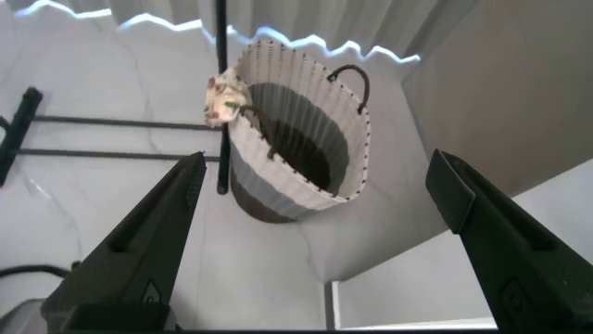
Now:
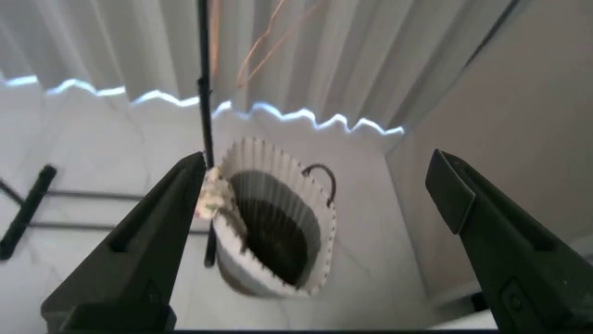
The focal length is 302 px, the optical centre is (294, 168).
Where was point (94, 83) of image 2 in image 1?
[73, 4]
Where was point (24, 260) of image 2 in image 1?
[19, 188]
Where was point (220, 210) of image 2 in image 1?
[241, 110]
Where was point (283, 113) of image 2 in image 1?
[290, 39]
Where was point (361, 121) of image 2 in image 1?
[375, 48]
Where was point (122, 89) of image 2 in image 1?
[108, 11]
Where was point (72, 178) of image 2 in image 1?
[61, 103]
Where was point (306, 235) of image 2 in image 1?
[328, 155]
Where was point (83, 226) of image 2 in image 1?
[80, 154]
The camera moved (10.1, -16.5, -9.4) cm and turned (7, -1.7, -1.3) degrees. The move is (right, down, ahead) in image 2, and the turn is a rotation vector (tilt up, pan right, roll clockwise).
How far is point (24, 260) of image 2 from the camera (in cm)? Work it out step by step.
In image 1: (19, 188)
Lens distortion: small
Without the rotation = (19, 188) rotated by (-7, 1.7, 1.3) degrees = (30, 218)
Shift in y = 218 − 260 = -42 px
Pixels from centre = 218 − 168 = 50 px
Depth = (focal length × move down − pixels from centre × move ahead) ÷ shift = (302 × (-16.5) − 50 × (-9.4)) ÷ (-42) = (-4983 − (-470)) ÷ (-42) = -4513 ÷ (-42) = 107.5 cm
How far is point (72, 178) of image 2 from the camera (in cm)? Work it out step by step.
In image 1: (61, 103)
Lens distortion: small
Without the rotation = (61, 103) rotated by (-7, 1.7, 1.3) degrees = (80, 137)
Shift in y = 137 − 178 = -41 px
Pixels from centre = 137 − 168 = -31 px
Depth = (focal length × move down − pixels from centre × move ahead) ÷ shift = (302 × (-16.5) − (-31) × (-9.4)) ÷ (-41) = (-4983 − 291.4) ÷ (-41) = -5274.4 ÷ (-41) = 128.6 cm
